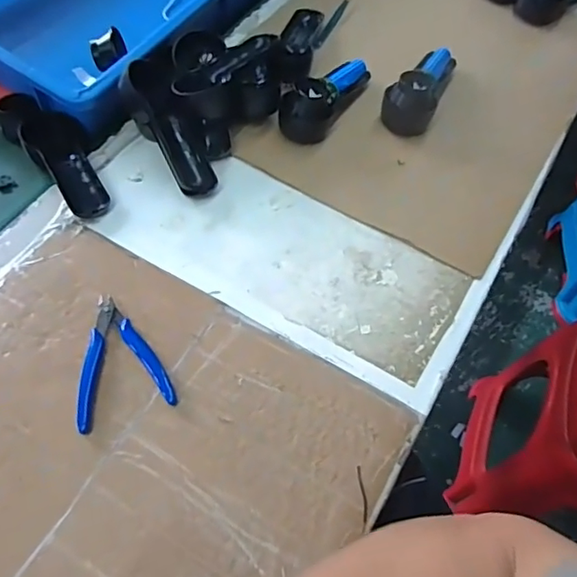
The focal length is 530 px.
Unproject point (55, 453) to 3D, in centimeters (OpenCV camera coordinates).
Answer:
(-18.4, 13.1, 42.1)

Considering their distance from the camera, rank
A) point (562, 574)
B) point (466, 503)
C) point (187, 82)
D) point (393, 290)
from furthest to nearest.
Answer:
point (466, 503) > point (187, 82) > point (393, 290) > point (562, 574)

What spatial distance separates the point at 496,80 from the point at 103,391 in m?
0.598

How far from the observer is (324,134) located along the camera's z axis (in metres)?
0.618

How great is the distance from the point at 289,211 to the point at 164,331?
7.24 inches

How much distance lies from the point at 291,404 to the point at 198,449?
0.084 m

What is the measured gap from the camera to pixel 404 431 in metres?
0.441

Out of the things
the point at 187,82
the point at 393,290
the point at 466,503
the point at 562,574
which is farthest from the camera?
the point at 466,503

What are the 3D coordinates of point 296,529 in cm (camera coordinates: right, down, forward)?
(0.6, 18.0, 39.5)

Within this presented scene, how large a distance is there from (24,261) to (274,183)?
0.870 feet

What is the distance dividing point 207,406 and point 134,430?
61 millimetres

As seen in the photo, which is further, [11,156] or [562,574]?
[11,156]

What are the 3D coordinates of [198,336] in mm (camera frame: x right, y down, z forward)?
(-81, 44, 482)

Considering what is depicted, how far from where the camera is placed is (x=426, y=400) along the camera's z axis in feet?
1.494

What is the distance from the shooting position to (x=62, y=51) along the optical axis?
67.4cm

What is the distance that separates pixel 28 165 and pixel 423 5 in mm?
585

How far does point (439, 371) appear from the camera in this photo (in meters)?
0.469

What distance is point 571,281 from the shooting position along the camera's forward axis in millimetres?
1305

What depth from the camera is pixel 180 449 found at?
0.426m

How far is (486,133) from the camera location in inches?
25.17

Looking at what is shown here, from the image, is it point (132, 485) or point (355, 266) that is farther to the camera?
point (355, 266)

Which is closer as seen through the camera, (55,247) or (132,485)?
(132,485)

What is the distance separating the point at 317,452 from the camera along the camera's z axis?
16.79 inches
